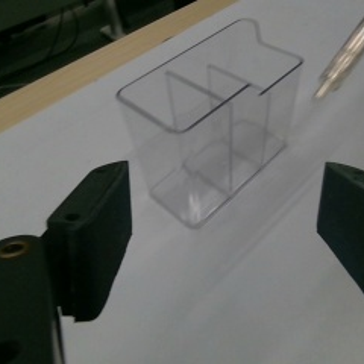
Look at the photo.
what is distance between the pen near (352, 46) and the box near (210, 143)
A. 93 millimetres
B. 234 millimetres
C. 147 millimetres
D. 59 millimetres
A.
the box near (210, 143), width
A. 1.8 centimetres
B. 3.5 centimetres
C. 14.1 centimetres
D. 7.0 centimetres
C.
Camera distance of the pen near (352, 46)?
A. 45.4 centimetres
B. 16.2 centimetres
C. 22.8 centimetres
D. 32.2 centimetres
B.
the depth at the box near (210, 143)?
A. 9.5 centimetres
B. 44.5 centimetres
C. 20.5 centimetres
C.
